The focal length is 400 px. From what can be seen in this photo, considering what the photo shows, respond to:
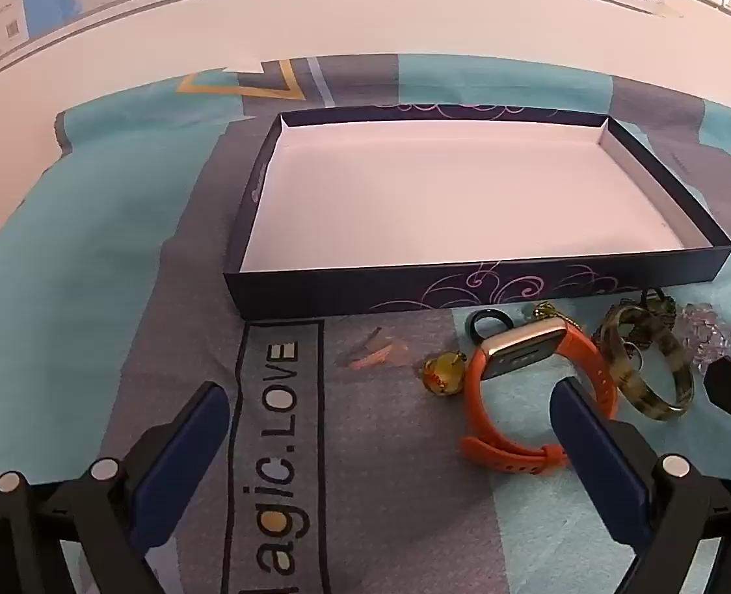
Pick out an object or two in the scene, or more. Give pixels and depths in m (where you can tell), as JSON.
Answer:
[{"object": "orange watch", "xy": [522, 371], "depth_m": 0.169}, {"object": "shallow dark-blue box", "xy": [483, 284], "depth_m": 0.181}, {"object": "gold charm", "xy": [443, 373], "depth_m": 0.162}, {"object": "greenish bangle", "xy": [654, 371]}, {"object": "clear crystal bracelet", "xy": [707, 336]}]

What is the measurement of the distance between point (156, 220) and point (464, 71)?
1.071 feet

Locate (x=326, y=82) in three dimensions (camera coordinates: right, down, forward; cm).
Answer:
(-4.3, -22.0, 37.0)

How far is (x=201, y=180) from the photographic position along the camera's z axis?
11.19 inches

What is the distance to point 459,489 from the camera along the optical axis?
13.7cm

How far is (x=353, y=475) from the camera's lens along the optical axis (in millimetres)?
143

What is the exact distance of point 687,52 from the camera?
1.022ft

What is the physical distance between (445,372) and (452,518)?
61mm

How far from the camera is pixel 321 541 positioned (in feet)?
0.409

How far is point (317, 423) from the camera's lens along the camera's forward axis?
15.8cm

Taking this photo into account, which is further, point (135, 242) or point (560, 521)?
point (135, 242)

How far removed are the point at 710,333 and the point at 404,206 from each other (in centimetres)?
20.4

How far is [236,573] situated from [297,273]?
4.96 inches

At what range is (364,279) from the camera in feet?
0.577

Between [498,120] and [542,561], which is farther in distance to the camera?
[498,120]

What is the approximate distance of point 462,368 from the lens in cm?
16.4

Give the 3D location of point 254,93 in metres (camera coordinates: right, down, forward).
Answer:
(-0.121, -0.215, 0.376)
